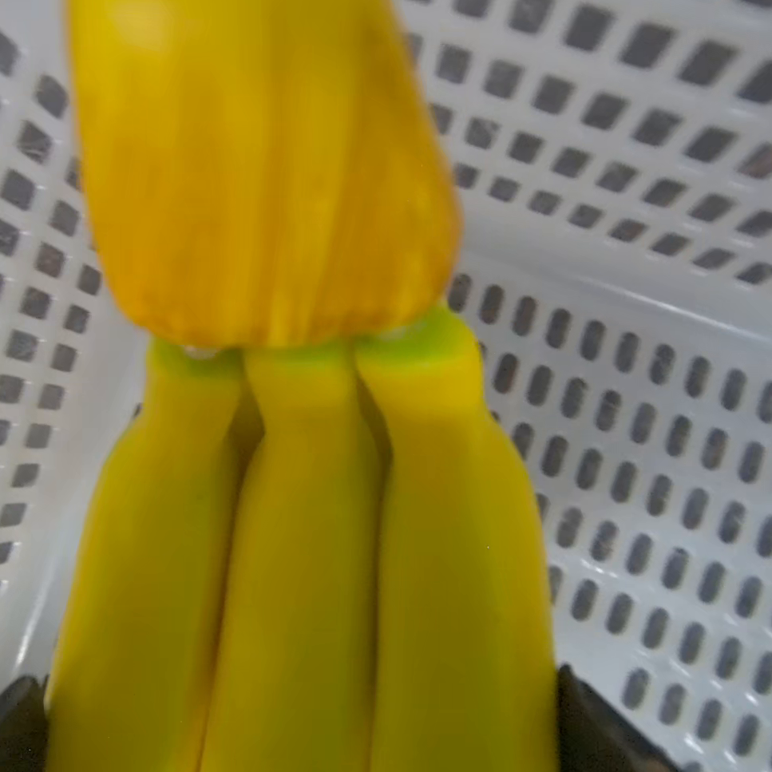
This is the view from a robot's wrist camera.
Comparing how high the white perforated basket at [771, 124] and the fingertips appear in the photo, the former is higher.
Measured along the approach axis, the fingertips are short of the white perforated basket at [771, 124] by 0.042 metres.
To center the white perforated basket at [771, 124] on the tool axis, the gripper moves 0.080 metres right and 0.086 metres up.
